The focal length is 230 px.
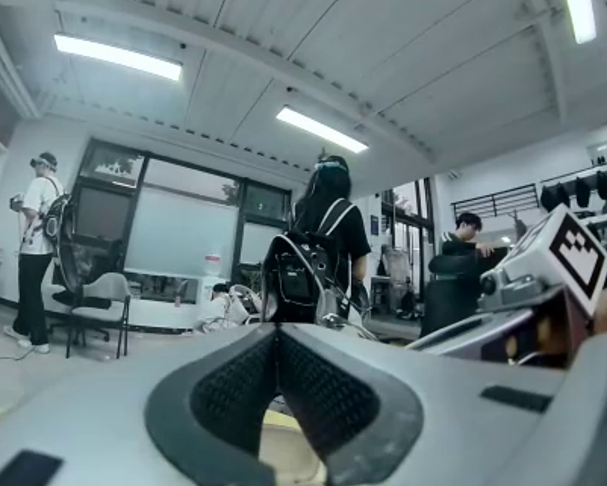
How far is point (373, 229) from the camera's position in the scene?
17.436 ft

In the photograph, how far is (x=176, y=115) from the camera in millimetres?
2521

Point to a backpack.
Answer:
(324, 246)

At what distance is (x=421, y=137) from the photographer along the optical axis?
9.364 ft

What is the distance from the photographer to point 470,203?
739.7cm

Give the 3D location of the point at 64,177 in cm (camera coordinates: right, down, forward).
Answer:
(-320.4, -76.5, 200.9)

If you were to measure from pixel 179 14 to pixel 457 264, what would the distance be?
272.2 cm

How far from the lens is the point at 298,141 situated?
10.400 ft

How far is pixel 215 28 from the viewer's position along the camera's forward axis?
51.79 inches

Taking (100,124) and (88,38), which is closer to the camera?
(88,38)

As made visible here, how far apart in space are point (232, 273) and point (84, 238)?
234.4 cm

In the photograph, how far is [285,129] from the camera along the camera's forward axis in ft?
9.450

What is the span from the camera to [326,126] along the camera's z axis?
2.260 m

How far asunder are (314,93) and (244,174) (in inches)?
87.63

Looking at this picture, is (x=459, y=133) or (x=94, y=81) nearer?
(x=94, y=81)

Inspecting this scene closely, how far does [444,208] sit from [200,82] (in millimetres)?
8700

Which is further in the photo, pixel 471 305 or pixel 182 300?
pixel 182 300

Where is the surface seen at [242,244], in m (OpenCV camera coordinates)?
(-1.025, 0.039, 3.808)
